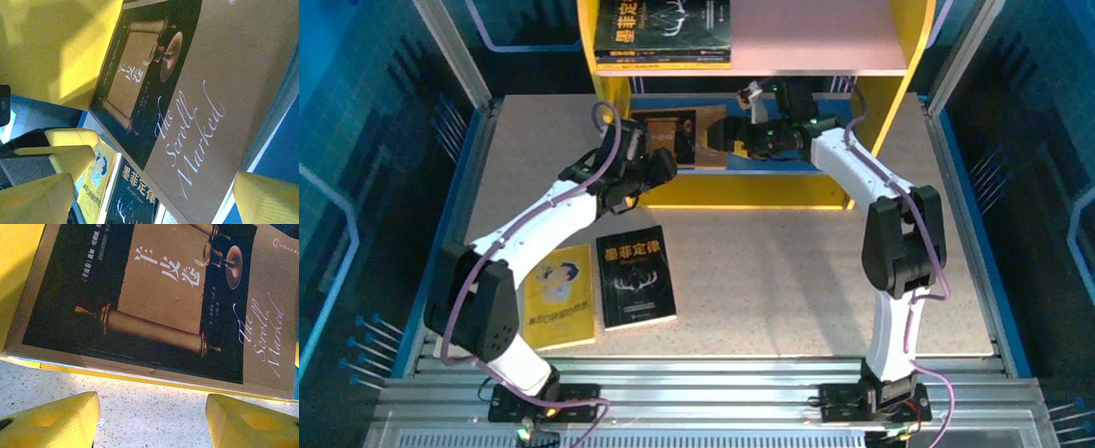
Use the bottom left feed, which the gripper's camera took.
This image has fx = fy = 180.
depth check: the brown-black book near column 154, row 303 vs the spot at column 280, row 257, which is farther The spot at column 280, row 257.
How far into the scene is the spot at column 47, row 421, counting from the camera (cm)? 7.2 centimetres.
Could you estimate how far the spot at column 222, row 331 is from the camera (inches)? 5.1 inches.
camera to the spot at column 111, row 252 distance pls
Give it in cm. 10.1 centimetres.
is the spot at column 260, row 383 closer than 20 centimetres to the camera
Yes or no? Yes.
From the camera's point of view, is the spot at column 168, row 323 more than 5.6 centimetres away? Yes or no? Yes.
